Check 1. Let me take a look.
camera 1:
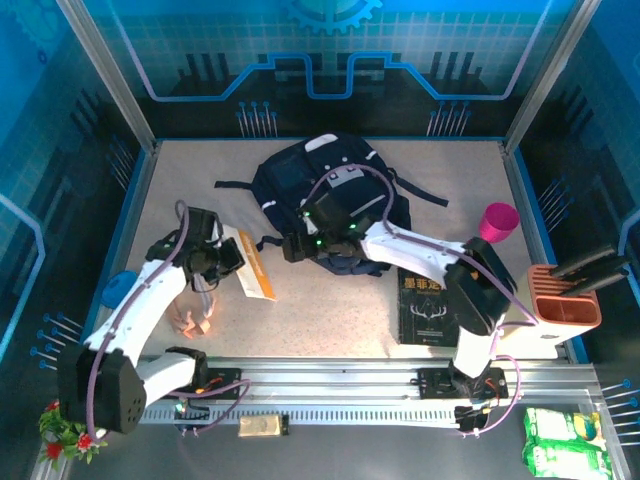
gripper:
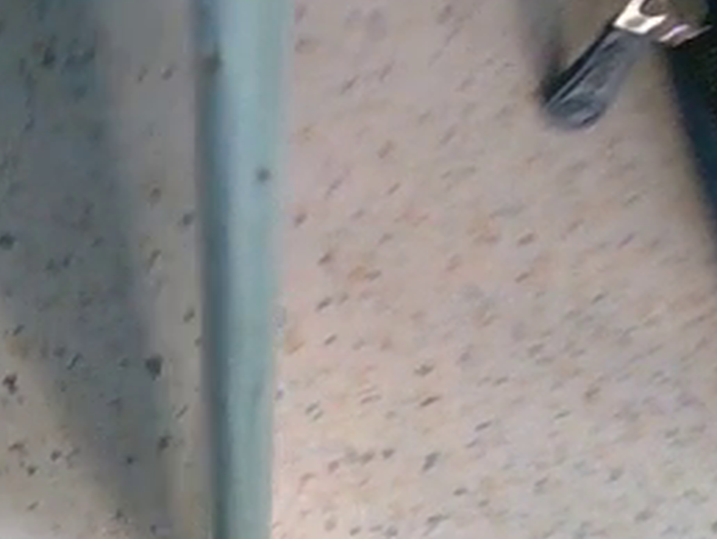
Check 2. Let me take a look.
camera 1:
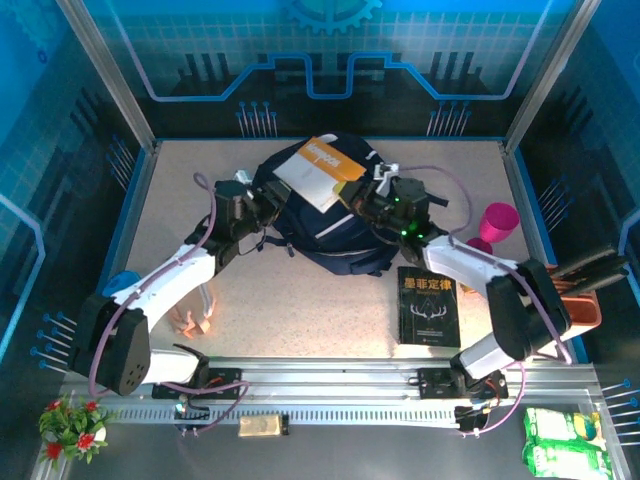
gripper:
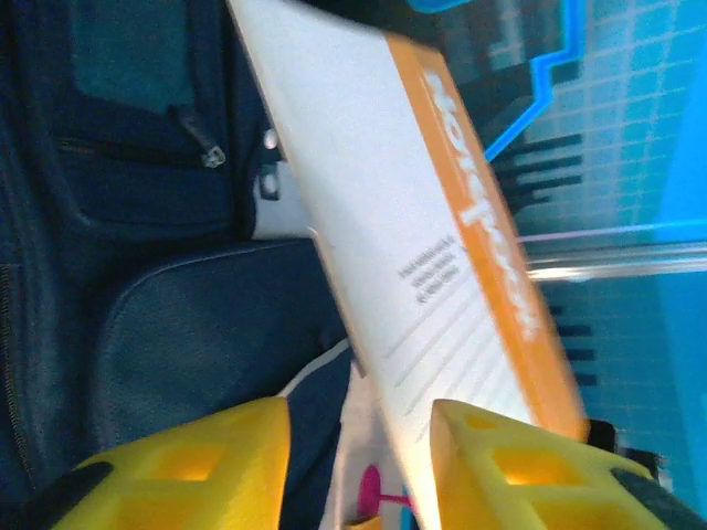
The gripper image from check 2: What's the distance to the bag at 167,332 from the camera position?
222 mm
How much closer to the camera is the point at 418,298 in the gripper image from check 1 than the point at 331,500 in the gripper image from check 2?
251 mm
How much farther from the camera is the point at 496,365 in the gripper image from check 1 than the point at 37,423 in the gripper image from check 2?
70 mm
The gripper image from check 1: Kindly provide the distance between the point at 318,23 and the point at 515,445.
112 mm
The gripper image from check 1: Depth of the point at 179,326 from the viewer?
205 mm
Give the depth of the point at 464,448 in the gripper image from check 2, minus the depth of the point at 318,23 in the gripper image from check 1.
-138 mm
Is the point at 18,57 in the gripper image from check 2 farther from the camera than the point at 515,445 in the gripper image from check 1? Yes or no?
No
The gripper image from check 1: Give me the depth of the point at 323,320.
223 mm
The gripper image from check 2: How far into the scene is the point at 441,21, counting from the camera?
437 mm
